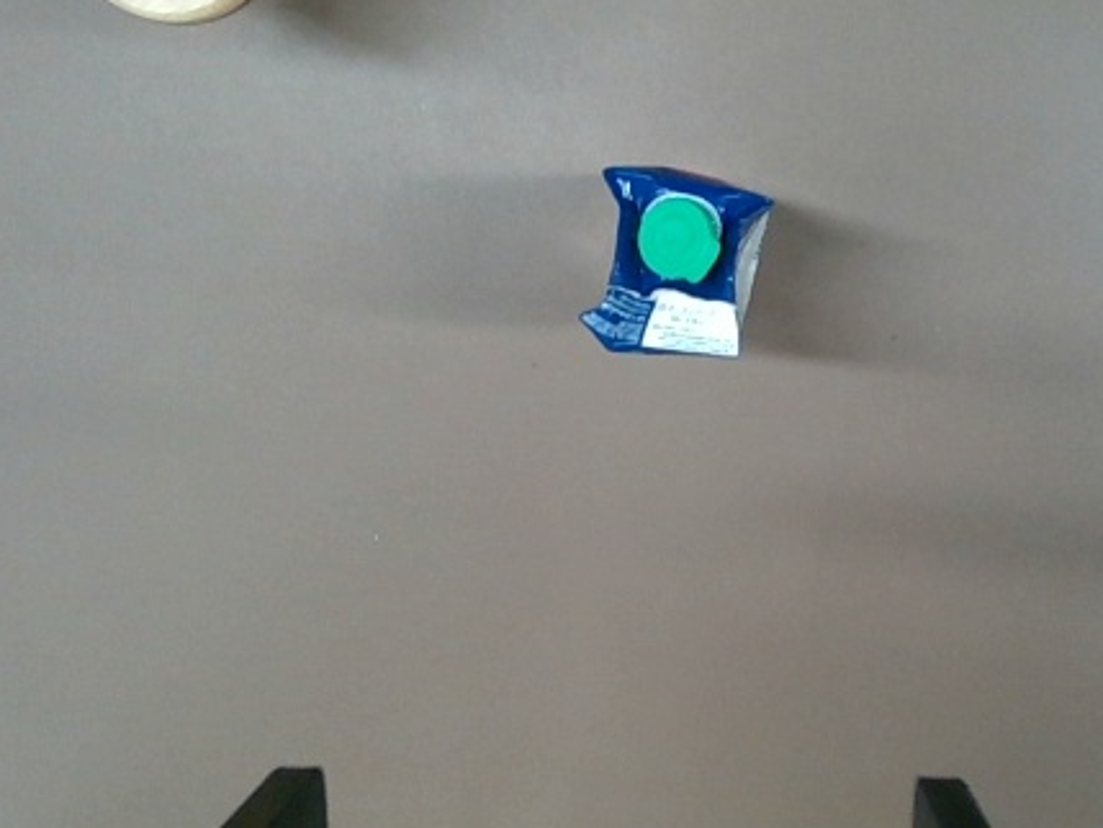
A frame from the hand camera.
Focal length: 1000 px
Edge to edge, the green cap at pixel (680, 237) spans 3.1 centimeters.
